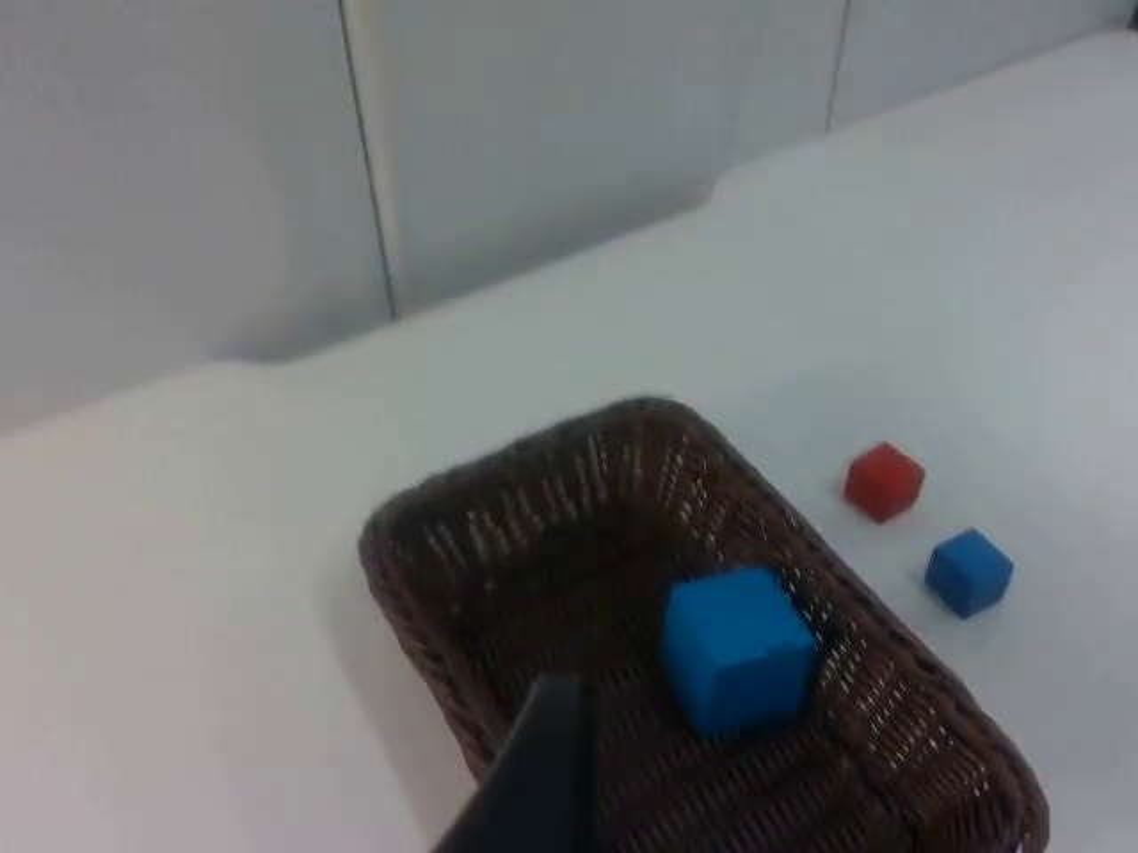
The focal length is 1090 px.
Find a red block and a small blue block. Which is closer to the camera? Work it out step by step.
Red block: at (882, 480), depth ≈ 58.6 cm
Small blue block: at (740, 649), depth ≈ 47.0 cm
Depths: 47.0 < 58.6
Closer to the camera: small blue block
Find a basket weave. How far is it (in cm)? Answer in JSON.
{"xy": [530, 560], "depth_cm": 57.8}
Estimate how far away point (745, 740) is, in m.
0.50
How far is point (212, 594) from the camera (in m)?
0.58
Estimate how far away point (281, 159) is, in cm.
65.6
